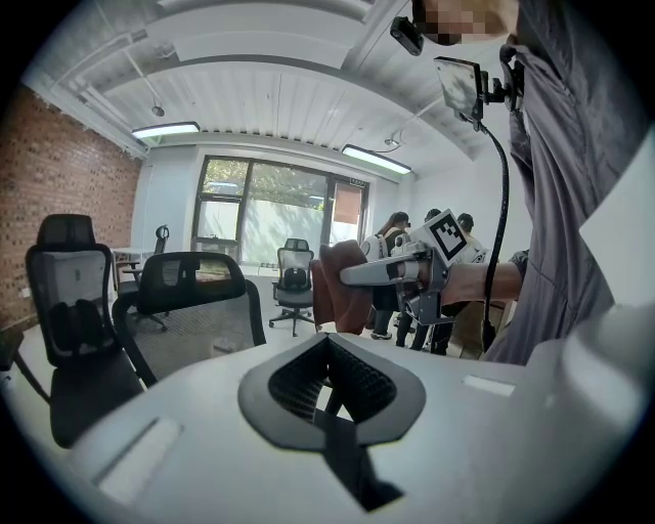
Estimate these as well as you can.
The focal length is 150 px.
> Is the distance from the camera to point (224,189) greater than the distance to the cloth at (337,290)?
yes
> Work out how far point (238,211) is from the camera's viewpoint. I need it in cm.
269.4
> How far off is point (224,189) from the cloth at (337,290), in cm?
340.9
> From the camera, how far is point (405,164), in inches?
107.8
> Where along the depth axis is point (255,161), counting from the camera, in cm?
267.8
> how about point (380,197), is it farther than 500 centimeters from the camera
no
